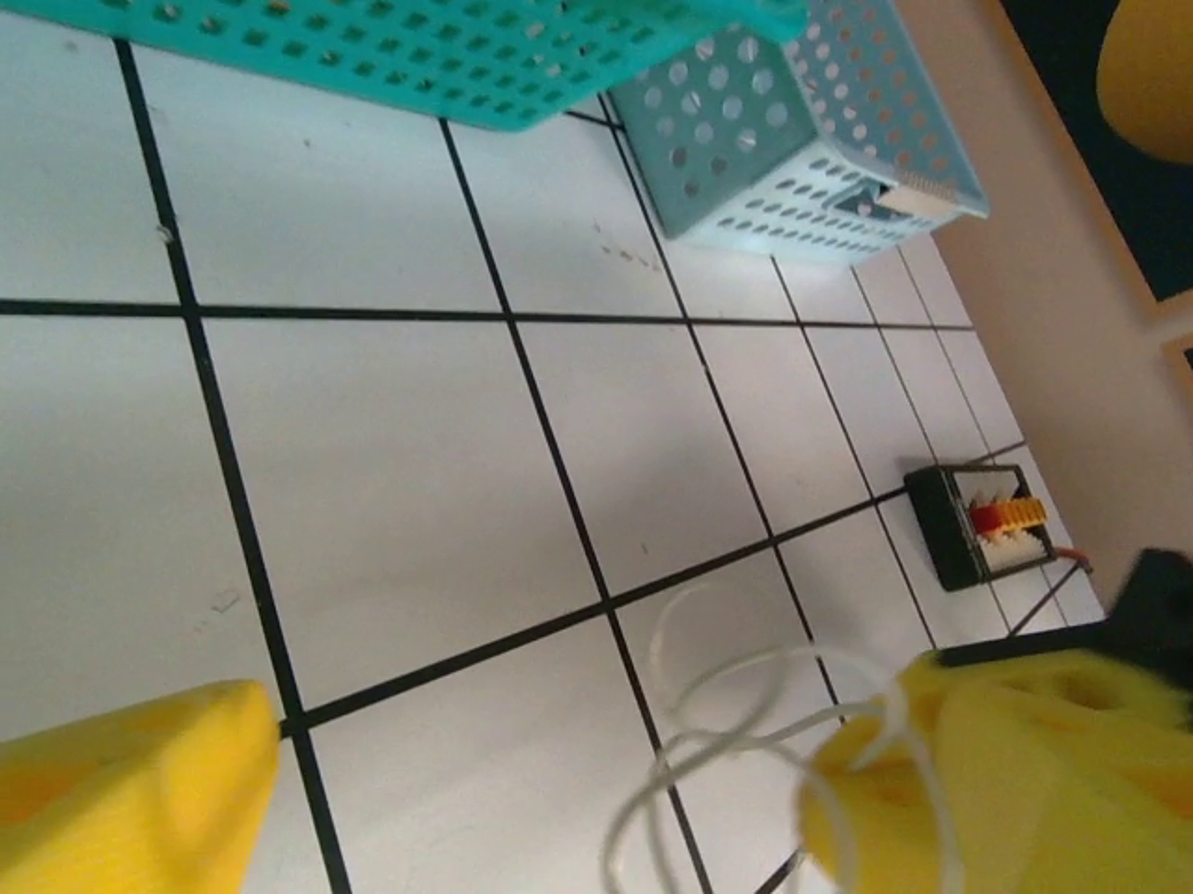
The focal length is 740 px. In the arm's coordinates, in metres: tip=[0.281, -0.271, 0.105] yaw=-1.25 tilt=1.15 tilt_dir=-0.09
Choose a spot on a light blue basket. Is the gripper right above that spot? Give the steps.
Light blue basket: at (809, 148)
Spot straight below the gripper: (305, 779)
Error right in the image ≈ 0.113 m
Error up in the image ≈ 0.217 m
Image right, in the arm's axes = (cos(yaw), sin(yaw)) = (cos(-1.25), sin(-1.25)) = (0.315, -0.949)
Image up, in the arm's axes = (-sin(yaw), cos(yaw)) = (0.949, 0.315)
Move = error right × image right + error up × image up = 0.113 × (0.315, -0.949) + 0.217 × (0.949, 0.315) = (0.242, -0.039) m
Goal = tip + move = (0.281, -0.271) + (0.242, -0.039) = (0.523, -0.310) m
Distance to move = √(0.242² + (-0.039)²) = 0.245 m
Lined up (within 0.02 m)? 0.245 ≥ 0.02, so no
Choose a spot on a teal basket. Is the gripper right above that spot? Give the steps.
Teal basket: at (491, 64)
Spot straight below the gripper: (305, 779)
Error right in the image ≈ -0.001 m
Error up in the image ≈ 0.197 m
Image right, in the arm's axes = (cos(yaw), sin(yaw)) = (cos(-1.25), sin(-1.25)) = (0.315, -0.949)
Image up, in the arm's axes = (-sin(yaw), cos(yaw)) = (0.949, 0.315)
Move = error right × image right + error up × image up = -0.001 × (0.315, -0.949) + 0.197 × (0.949, 0.315) = (0.187, 0.063) m
Goal = tip + move = (0.281, -0.271) + (0.187, 0.063) = (0.468, -0.208) m
Distance to move = √(0.187² + 0.063²) = 0.197 m
Lined up (within 0.02 m)? 0.197 ≥ 0.02, so no
